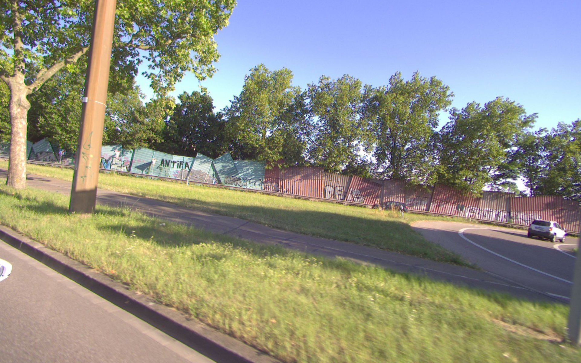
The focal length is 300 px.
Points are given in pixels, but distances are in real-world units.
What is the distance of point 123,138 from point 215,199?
35.5 meters

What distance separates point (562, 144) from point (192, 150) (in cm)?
5335

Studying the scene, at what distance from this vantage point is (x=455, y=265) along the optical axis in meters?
8.87

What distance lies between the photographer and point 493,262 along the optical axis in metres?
10.5

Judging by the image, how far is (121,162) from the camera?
152 ft

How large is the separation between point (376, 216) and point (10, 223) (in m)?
20.6

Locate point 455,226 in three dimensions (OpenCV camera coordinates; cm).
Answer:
(1396, 301, 2550)

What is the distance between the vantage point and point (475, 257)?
11.0 metres

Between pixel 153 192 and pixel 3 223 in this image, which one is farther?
pixel 153 192

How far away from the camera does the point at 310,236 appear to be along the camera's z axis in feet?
34.9

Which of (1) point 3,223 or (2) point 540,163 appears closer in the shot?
(1) point 3,223

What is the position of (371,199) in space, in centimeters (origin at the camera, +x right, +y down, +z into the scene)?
(1149, 135, 4306)

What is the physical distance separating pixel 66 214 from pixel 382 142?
39.8 meters

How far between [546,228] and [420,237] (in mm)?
20347

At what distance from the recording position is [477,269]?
8636 mm

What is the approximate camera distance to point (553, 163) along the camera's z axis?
4037 centimetres

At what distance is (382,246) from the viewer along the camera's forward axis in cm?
1004

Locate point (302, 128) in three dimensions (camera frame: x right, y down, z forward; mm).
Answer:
(1612, -8634, 43926)

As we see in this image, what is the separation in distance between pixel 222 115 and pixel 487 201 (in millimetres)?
39733

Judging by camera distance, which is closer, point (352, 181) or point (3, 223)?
point (3, 223)

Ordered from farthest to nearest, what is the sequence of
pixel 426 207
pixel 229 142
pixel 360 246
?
pixel 229 142, pixel 426 207, pixel 360 246

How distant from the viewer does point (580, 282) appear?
345 cm

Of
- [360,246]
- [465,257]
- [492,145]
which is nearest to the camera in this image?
[360,246]
